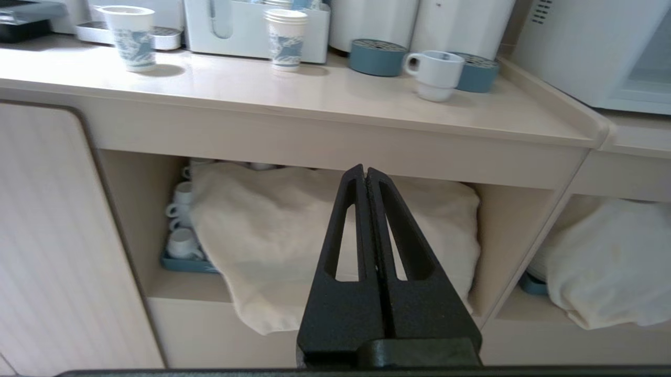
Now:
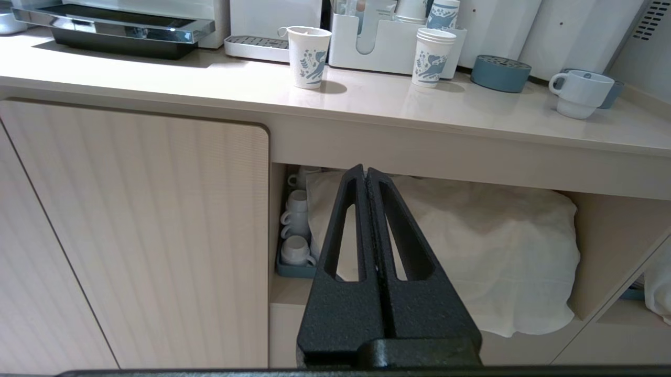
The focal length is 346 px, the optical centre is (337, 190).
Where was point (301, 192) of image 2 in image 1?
[188, 184]
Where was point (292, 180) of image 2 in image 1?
[186, 172]
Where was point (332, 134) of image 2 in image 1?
[147, 118]
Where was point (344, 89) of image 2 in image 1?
[180, 72]
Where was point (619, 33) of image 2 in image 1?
[499, 15]
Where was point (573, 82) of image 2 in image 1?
[425, 63]
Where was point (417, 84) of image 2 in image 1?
[274, 68]
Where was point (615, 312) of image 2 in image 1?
[520, 308]
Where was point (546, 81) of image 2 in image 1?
hidden
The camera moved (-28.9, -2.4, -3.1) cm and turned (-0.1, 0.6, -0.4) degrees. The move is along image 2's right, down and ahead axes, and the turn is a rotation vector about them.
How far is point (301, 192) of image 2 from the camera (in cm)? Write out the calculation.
In image 1: (188, 184)
Lens distortion: small
Without the rotation = (188, 184) rotated by (0.1, -0.6, 0.4) degrees = (184, 182)
Parallax in x = 184 - 301 = -117 px
Pixels from centre = 184 - 337 = -153 px
Depth = (focal length × move right - pixels from centre × move ahead) / parallax = (346 × (-28.9) - (-153) × (-3.1)) / (-117) = (-9999.4 - 474.3) / (-117) = -10473.7 / (-117) = 89.5 cm
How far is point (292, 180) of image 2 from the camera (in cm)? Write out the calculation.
In image 1: (186, 172)
Lens distortion: small
Without the rotation = (186, 172) rotated by (0.1, -0.6, 0.4) degrees = (182, 170)
Parallax in x = 182 - 292 = -110 px
Pixels from centre = 182 - 337 = -155 px
Depth = (focal length × move right - pixels from centre × move ahead) / parallax = (346 × (-28.9) - (-155) × (-3.1)) / (-110) = (-9999.4 - 480.5) / (-110) = -10479.9 / (-110) = 95.3 cm
